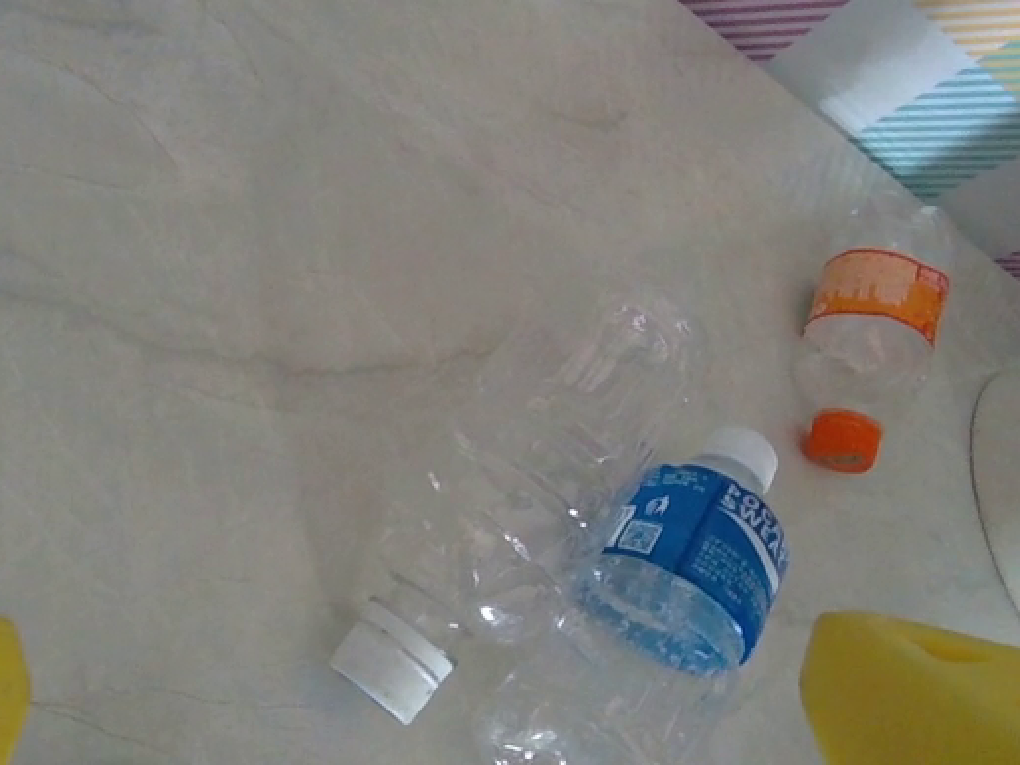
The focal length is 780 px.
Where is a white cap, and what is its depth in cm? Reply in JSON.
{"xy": [385, 656], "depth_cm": 21.9}
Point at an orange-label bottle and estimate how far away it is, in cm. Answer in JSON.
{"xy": [882, 282], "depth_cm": 39.0}
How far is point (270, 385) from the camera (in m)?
0.261
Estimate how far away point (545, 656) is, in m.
0.279
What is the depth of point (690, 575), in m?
0.246
